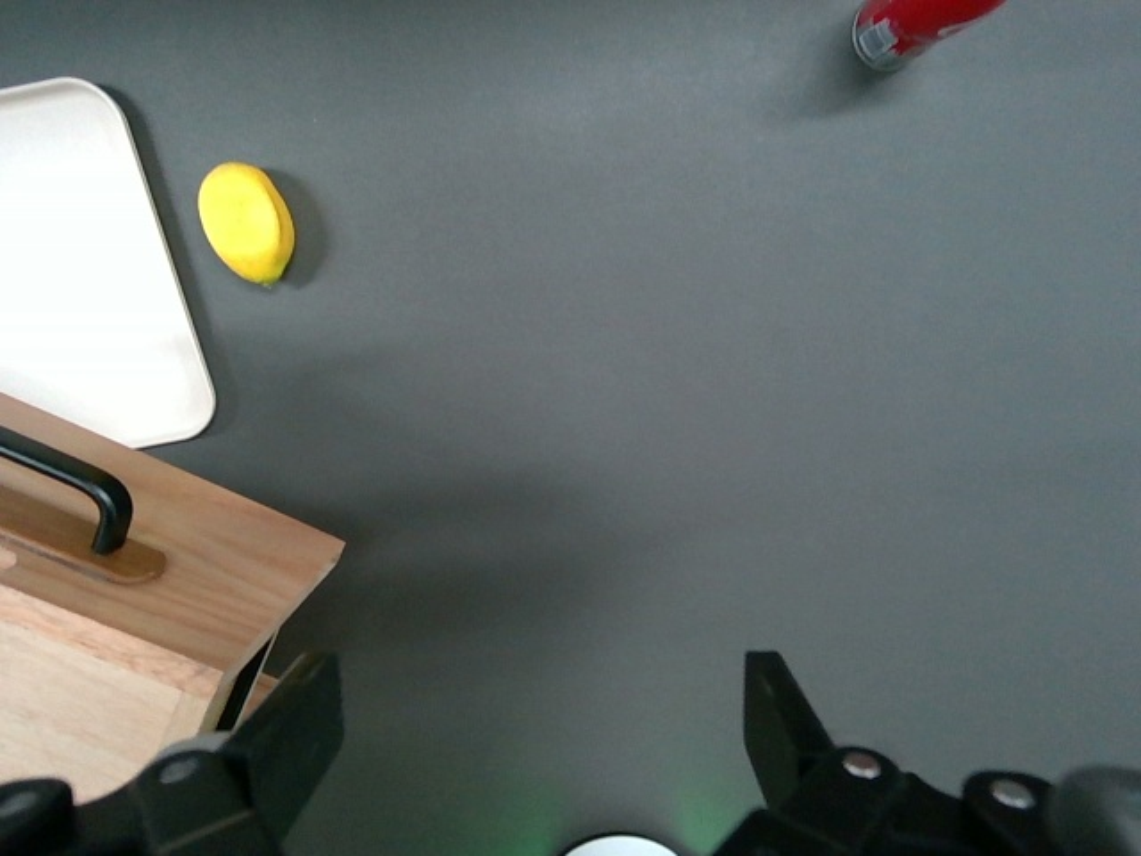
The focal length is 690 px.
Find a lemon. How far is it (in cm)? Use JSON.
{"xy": [246, 223], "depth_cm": 47.6}
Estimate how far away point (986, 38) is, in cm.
49.1
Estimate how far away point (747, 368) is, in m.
0.547
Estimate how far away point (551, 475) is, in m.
0.567
